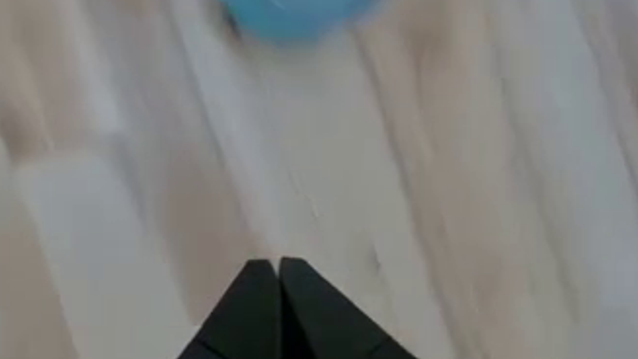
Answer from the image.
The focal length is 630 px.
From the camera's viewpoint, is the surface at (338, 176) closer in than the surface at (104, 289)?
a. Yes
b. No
b

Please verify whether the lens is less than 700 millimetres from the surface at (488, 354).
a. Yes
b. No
a

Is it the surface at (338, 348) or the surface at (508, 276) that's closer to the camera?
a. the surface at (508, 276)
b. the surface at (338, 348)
b

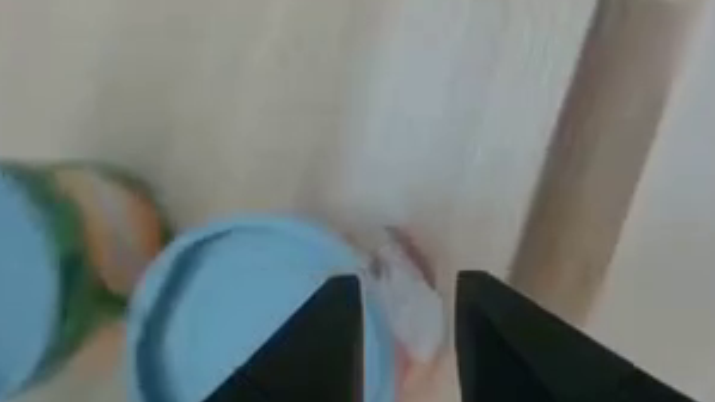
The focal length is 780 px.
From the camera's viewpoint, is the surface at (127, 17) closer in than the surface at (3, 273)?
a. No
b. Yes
a

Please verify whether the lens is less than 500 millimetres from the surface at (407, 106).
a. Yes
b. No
a

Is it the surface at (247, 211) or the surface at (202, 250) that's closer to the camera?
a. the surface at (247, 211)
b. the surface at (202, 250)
b

